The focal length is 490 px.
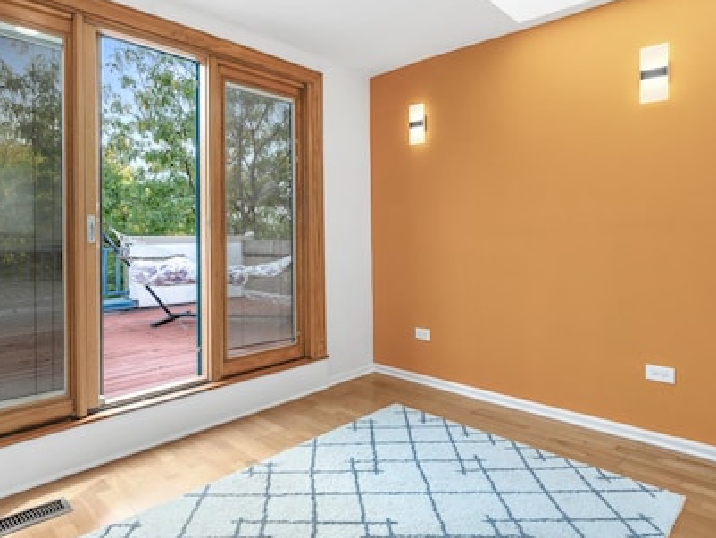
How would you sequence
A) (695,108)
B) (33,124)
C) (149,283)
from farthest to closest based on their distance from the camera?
(149,283) → (695,108) → (33,124)

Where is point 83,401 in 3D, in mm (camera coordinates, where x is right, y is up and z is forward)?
(-1447, -688, 2539)

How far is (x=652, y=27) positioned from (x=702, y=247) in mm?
1266

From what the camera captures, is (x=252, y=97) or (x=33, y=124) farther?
(x=252, y=97)

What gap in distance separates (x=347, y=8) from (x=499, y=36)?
46.1 inches

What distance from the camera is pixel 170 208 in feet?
21.3

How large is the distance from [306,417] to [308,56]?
2.67 metres

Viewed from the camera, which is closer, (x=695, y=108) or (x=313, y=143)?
(x=695, y=108)

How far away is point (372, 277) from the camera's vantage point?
4.45 metres

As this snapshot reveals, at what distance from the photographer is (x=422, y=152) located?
3.99m

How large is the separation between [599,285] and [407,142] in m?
1.79

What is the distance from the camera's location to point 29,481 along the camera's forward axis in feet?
7.63

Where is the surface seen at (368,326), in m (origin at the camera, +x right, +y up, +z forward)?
(0.08, -0.49, 4.43)

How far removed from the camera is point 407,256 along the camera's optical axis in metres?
4.16

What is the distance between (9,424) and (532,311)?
3113mm

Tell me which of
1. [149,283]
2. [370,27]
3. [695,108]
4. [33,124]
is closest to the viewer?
[33,124]

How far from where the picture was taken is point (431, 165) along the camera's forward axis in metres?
3.94

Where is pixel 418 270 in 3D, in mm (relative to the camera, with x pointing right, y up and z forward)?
(479, -2, 4098)

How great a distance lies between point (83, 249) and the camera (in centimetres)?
251

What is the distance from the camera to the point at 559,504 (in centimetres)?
235

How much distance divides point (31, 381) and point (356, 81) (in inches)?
129

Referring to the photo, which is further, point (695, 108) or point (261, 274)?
point (261, 274)

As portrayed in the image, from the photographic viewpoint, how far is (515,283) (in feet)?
11.7
